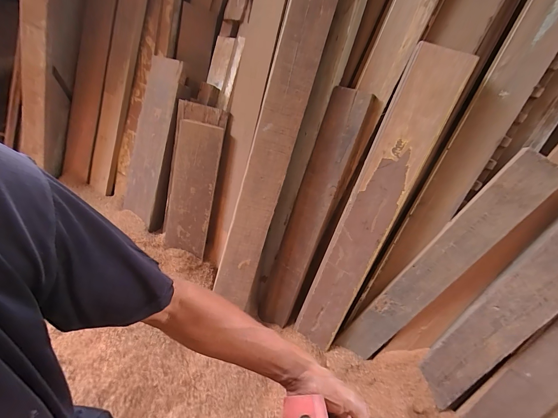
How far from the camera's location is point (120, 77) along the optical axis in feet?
2.67

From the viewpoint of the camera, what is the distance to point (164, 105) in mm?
748

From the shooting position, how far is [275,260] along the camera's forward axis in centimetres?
92.5

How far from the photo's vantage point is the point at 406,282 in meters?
0.77

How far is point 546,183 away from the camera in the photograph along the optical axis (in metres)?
0.61

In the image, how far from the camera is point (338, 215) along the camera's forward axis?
0.81 metres

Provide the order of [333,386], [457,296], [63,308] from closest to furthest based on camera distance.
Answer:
[63,308], [333,386], [457,296]

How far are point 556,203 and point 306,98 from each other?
2.200 ft

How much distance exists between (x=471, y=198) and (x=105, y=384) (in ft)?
3.28

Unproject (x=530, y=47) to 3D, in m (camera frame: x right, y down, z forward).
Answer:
(0.580, -0.373, 0.608)

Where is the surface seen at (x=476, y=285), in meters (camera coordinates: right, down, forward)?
(0.564, 0.219, 0.751)

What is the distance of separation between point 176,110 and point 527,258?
1005mm

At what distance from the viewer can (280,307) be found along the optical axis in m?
0.91

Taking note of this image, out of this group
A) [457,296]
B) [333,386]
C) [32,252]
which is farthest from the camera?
[457,296]

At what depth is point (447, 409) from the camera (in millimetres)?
805

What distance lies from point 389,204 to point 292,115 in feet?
1.16

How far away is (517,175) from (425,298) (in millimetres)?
391

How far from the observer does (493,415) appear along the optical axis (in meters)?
0.74

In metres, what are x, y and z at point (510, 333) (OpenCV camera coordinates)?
(0.604, 0.325, 0.686)

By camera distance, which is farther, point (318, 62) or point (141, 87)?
point (141, 87)

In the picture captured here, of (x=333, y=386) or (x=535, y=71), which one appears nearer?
(x=333, y=386)

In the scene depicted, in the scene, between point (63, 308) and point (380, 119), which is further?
point (380, 119)

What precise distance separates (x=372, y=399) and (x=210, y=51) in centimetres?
116.2
